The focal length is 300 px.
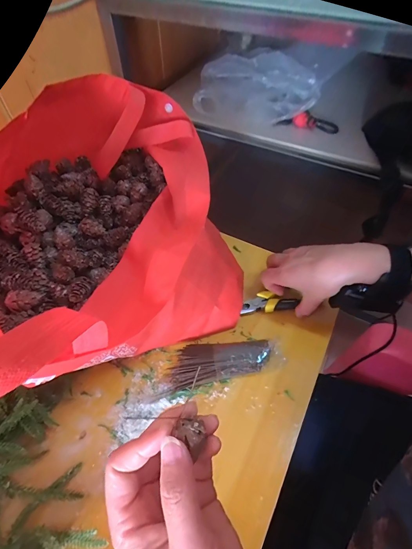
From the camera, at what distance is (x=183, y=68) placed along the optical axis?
79.2 centimetres

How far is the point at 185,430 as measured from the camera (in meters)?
0.177

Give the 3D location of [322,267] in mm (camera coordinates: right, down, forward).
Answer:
(136, -8, 355)

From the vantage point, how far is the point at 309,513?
1.081ft

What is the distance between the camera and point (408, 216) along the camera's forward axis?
58.1 centimetres

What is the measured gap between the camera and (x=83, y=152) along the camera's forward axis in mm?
455

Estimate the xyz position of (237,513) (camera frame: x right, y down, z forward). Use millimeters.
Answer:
(30, 230, 293)

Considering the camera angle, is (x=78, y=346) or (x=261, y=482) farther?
(x=261, y=482)

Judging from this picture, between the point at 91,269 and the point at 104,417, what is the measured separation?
0.592 ft

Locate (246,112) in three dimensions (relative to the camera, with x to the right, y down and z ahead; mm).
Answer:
(86, -347, 650)

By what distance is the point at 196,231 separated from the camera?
304mm

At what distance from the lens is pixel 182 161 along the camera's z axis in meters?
0.388

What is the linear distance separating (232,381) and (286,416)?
7.2 centimetres

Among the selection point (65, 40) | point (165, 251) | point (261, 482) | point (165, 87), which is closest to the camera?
point (165, 251)

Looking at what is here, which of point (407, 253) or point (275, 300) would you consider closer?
point (407, 253)

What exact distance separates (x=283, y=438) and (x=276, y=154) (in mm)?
506

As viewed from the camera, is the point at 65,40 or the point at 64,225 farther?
the point at 65,40

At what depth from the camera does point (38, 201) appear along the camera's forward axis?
1.303ft

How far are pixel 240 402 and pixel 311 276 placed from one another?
0.171m

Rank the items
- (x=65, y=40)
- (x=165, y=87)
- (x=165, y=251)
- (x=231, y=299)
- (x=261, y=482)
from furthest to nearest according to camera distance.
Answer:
(x=165, y=87), (x=65, y=40), (x=231, y=299), (x=261, y=482), (x=165, y=251)

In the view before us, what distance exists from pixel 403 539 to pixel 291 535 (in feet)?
0.614

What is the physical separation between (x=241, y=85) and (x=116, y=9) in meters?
0.263

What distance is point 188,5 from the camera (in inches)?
19.12
